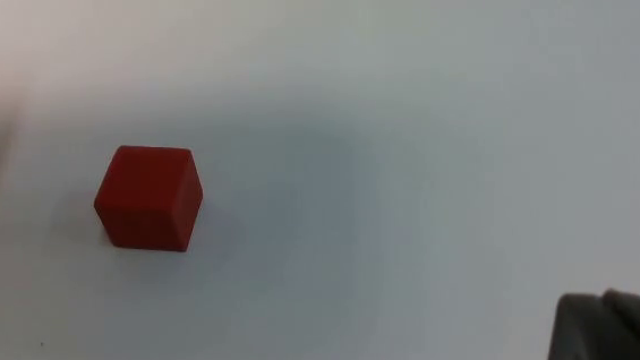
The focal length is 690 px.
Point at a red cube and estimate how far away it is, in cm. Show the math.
Location: (147, 204)
Opposite edges: (97, 194), (201, 201)
Apparent size = sqrt((201 - 97)^2 + (201 - 194)^2) = 104 px
Actual size ≈ 7.0 cm
Depth = focal length * actual size / apparent size = 690 * 7.0 / 104 = 46.4 cm
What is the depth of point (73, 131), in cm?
53.2
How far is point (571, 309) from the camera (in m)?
0.112
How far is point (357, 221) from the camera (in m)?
0.470
